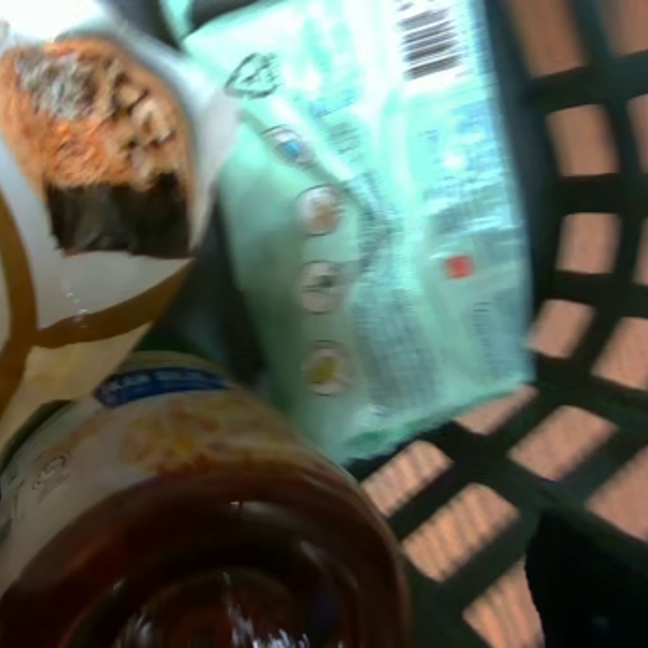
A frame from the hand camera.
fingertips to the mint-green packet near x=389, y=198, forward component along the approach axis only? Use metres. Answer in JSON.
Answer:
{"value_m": 0.067}
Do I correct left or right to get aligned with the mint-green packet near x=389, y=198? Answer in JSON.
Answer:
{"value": "right"}
